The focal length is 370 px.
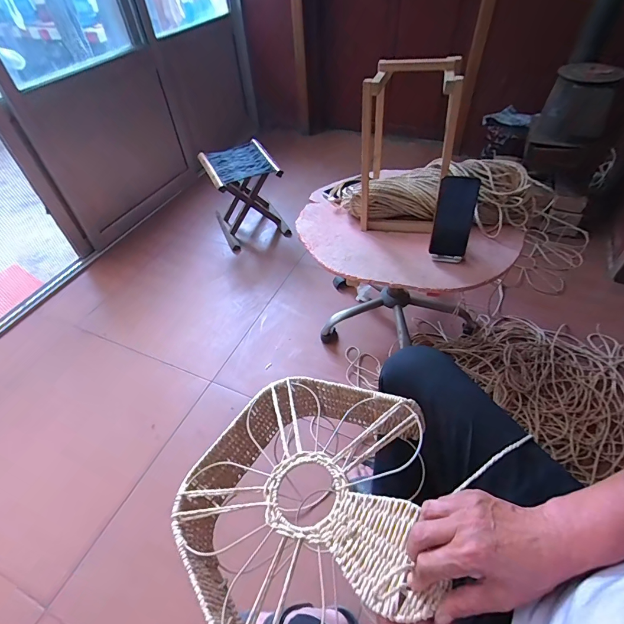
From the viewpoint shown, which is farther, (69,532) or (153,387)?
(153,387)

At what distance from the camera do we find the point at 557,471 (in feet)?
1.598

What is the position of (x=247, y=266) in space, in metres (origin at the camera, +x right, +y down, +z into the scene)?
(-0.255, -0.180, 1.468)

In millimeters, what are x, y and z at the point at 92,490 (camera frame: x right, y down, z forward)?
(-529, 431, 891)

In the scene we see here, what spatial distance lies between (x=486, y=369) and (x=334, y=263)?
1.858ft

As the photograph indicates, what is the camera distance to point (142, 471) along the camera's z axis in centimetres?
92.9

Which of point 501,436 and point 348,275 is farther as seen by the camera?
point 348,275

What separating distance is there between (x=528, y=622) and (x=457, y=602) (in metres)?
0.061

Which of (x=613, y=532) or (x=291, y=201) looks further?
(x=291, y=201)

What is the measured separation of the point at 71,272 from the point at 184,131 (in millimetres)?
805

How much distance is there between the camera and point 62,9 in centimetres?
133.0

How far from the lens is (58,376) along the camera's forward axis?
113.1 centimetres

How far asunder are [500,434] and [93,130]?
1.743m

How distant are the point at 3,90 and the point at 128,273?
65.5 centimetres

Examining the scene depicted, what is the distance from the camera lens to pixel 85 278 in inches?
56.24

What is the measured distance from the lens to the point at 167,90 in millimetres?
1578

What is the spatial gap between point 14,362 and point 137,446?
1.818 ft

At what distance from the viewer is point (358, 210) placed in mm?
907

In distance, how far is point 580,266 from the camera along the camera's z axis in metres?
1.270

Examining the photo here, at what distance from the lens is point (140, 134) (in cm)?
160.5

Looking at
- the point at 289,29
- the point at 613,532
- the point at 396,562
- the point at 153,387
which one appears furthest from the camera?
the point at 289,29

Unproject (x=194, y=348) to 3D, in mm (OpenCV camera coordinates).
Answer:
(-386, 119, 1211)

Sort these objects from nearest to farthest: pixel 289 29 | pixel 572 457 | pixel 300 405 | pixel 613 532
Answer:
1. pixel 613 532
2. pixel 300 405
3. pixel 572 457
4. pixel 289 29
